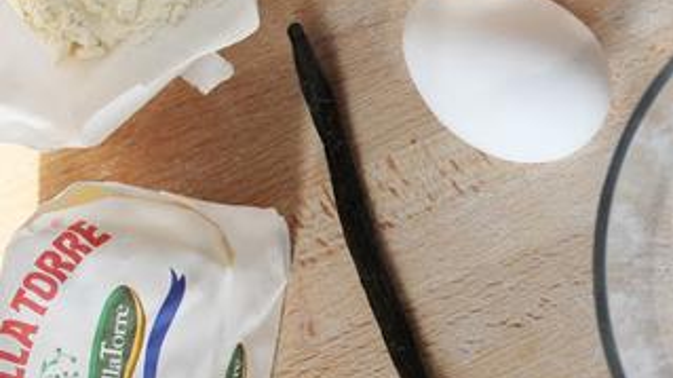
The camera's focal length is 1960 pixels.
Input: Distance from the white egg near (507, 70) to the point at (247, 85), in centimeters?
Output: Looks like 8.2 cm.
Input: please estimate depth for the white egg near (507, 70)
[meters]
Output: 0.491 m.
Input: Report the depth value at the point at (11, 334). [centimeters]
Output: The point at (11, 334) sits about 48.3 cm away.
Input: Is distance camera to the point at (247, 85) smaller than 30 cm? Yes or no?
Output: No.
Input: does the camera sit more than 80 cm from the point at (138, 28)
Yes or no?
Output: No.
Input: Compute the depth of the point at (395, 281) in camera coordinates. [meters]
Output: The point at (395, 281) sits about 0.525 m away.
